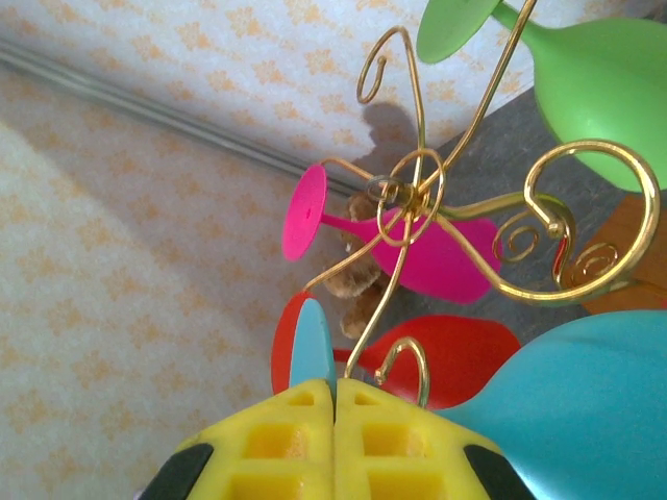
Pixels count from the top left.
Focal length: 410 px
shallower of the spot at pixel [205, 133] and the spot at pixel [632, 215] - The spot at pixel [632, 215]
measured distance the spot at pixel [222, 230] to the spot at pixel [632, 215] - 66.3 cm
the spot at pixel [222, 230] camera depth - 81.0 cm
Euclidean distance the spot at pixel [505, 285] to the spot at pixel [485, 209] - 11.1 cm
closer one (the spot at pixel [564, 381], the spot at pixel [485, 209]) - The spot at pixel [564, 381]
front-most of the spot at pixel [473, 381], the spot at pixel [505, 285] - The spot at pixel [505, 285]
